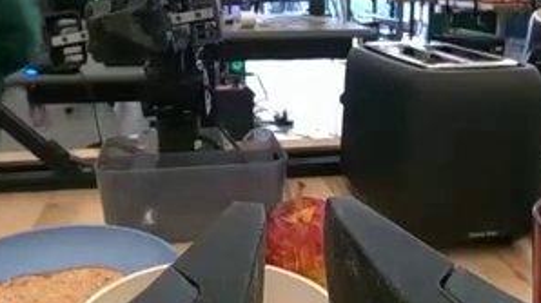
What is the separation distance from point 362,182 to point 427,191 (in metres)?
0.131

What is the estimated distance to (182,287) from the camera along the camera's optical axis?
7.0cm

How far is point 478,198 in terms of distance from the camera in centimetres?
56.2

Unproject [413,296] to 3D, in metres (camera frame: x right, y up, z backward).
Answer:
(0.017, -0.018, -0.074)

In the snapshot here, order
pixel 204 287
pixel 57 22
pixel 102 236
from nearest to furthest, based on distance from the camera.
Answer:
pixel 204 287
pixel 102 236
pixel 57 22

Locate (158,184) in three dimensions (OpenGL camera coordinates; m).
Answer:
(-0.111, -0.032, -0.582)

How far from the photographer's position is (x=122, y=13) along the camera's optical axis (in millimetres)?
542

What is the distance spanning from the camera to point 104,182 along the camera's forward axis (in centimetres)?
57.3

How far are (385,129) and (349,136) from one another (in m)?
0.130

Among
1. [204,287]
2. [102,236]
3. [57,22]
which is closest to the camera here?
[204,287]

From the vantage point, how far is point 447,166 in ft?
1.803

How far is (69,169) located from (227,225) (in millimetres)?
718

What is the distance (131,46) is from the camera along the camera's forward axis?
1.817 feet

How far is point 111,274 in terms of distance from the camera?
47.9cm

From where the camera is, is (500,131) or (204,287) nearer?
(204,287)

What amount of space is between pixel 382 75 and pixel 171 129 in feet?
0.747

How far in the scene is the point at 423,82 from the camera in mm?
535

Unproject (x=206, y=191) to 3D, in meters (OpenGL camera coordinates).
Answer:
(-0.065, -0.039, -0.594)

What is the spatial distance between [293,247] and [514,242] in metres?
0.293

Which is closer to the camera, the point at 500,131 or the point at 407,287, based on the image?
the point at 407,287

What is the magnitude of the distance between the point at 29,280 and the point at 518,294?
400 millimetres

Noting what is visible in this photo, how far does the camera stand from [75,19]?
1.956ft
